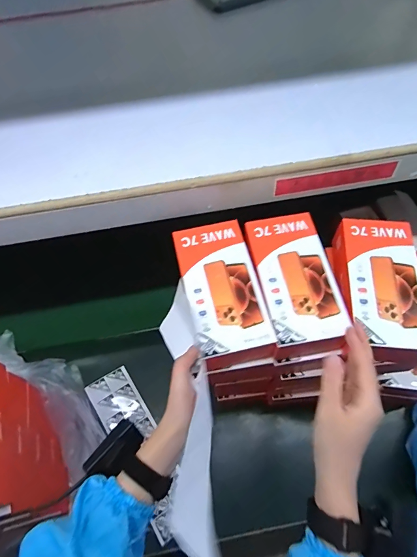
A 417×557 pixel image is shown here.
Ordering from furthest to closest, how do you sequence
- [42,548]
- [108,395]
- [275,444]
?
[275,444], [108,395], [42,548]

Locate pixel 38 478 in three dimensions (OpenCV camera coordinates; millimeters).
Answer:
(-242, 285, 530)

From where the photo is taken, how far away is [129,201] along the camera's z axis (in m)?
0.472

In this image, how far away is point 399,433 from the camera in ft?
2.338

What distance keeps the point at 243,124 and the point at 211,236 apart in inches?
8.28

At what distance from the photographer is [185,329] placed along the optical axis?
0.454 metres

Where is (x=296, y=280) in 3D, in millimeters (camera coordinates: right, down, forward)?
(112, 2, 460)

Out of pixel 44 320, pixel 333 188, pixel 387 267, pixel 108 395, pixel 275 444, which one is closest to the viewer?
pixel 387 267

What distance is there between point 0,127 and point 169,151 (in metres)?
0.249

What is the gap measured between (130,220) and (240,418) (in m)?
0.705

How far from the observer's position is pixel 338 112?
1.803 feet

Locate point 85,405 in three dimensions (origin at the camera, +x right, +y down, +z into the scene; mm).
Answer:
(-229, 234, 683)

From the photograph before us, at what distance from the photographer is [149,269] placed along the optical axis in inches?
32.05

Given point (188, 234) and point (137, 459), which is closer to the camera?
point (137, 459)

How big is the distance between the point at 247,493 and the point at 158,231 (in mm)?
654

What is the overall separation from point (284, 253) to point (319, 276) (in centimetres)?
5.3

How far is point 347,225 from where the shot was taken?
0.499 metres

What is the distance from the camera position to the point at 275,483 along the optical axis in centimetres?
85.2

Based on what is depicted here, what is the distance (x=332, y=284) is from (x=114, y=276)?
52.8cm

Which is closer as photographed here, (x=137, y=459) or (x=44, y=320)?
(x=137, y=459)

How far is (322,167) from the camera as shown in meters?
0.482

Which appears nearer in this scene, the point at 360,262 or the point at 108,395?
the point at 360,262

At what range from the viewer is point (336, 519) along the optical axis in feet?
1.134
